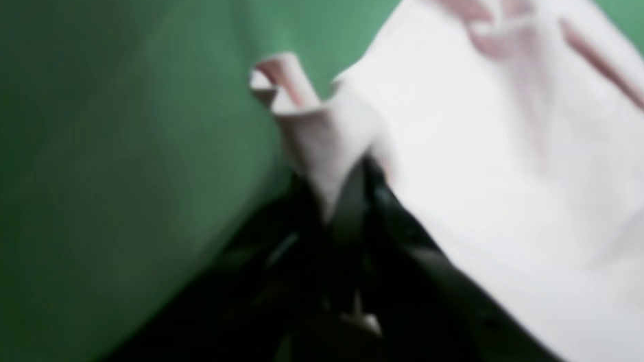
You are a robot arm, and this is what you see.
(1) Find the distance between point x=38, y=337 and the camera.
[a] 8.1 in
[b] 4.8 in
Solution: [a]
(2) For this image, determine the depth of point x=245, y=205.
[a] 9.8 in
[b] 33.3 in
[c] 5.3 in
[d] 18.0 in
Solution: [a]
(3) Which of these two is further from the camera: point x=15, y=20, point x=99, y=292?
[a] point x=99, y=292
[b] point x=15, y=20
Solution: [b]
